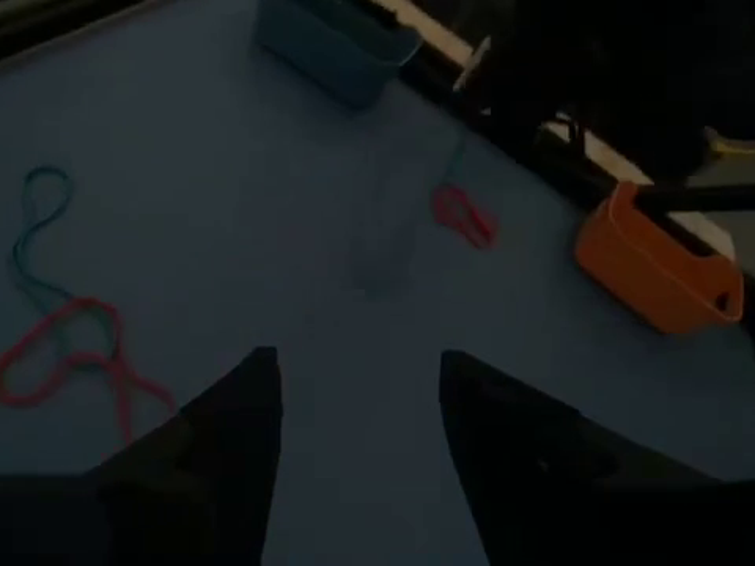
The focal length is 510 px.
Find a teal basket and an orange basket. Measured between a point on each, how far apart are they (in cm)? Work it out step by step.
Teal basket: at (331, 40), depth ≈ 45.5 cm
Orange basket: at (680, 288), depth ≈ 45.8 cm
Difference across the image ≈ 38.8 cm
Depth difference = 45.8 - 45.5 = 0.3 cm
Total distance = √(difference across the image² + depth difference²) = √(38.8² + 0.3²) = 38.8 cm
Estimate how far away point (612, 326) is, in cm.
48.4
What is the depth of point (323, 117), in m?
0.483
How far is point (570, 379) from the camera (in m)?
0.423
